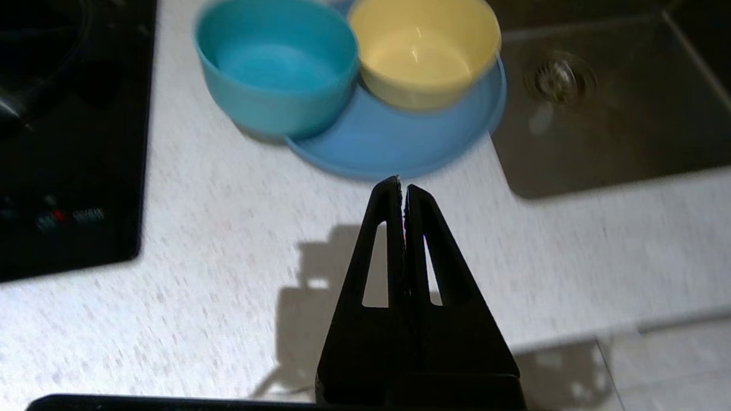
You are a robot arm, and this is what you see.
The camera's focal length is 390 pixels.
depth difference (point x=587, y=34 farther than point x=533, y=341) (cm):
42.9
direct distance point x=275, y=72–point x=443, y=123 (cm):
14.8
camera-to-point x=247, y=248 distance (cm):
29.2
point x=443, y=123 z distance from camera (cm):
33.0
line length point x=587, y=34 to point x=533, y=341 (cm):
64.9
